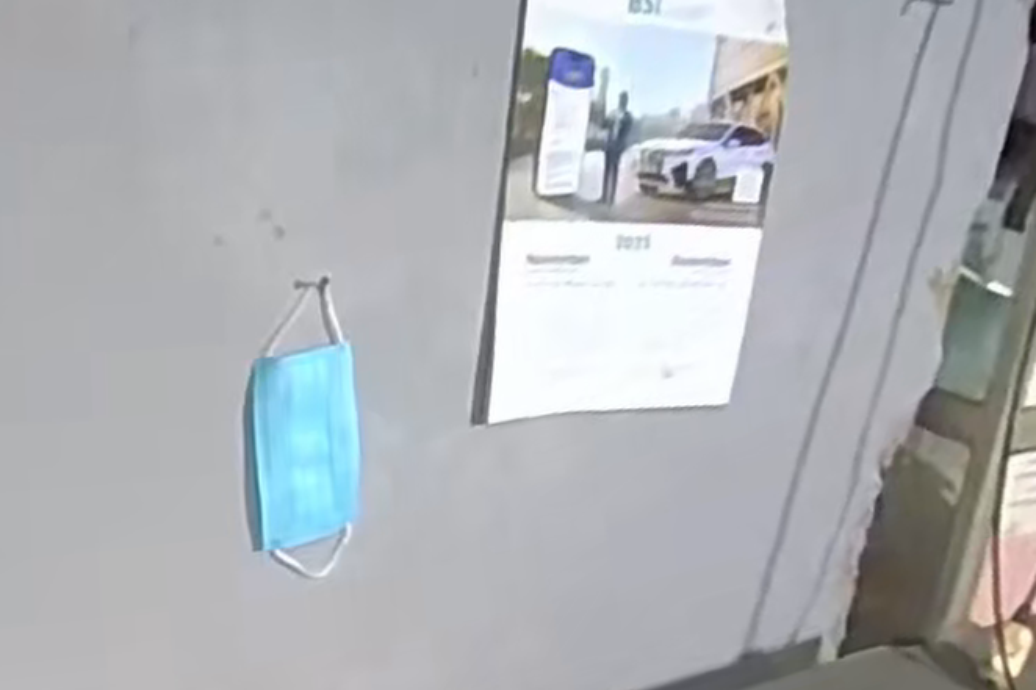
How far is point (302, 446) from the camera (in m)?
1.014
